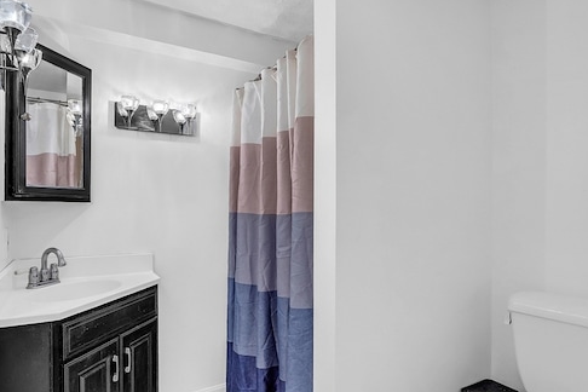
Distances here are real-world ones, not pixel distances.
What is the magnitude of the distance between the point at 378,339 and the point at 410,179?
2.35ft

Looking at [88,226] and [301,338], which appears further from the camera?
[88,226]

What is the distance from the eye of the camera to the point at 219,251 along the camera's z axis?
2.48 m

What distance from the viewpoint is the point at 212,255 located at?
245 centimetres

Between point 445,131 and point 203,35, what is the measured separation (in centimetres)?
161

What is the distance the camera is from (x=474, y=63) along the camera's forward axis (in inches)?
76.3

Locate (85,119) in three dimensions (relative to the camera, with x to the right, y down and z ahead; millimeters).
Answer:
(-1188, -437, 1936)

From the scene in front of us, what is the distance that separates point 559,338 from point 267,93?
1.82 meters

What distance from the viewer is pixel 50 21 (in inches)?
73.1

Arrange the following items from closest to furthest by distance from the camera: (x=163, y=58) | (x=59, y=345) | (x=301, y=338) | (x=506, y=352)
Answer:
(x=59, y=345) → (x=301, y=338) → (x=506, y=352) → (x=163, y=58)

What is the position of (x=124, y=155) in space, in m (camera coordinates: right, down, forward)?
(-1.06, -0.25, 2.13)

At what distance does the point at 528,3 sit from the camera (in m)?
1.88

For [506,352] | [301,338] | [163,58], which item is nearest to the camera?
[301,338]

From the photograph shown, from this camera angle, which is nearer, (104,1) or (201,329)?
(104,1)

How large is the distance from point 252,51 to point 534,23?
5.43 ft

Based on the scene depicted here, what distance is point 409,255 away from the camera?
1636 mm

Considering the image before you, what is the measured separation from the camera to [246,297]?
215 cm

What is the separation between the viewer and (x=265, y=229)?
2.06 meters

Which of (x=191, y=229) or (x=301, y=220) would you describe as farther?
(x=191, y=229)

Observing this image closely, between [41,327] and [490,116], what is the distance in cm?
237

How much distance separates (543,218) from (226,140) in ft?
6.26

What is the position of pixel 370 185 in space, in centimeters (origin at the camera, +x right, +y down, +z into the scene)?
(32, -4, 151)

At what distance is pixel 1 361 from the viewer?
1252 millimetres
